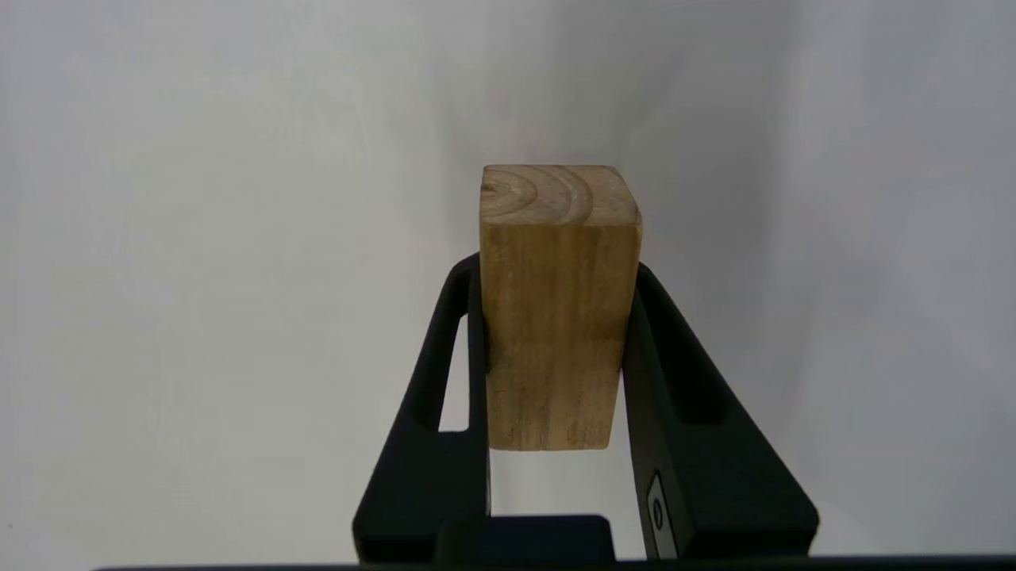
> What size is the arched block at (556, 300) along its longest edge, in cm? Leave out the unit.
6.9
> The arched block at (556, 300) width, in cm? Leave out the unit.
3.1
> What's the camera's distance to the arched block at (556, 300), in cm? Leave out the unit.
10.5
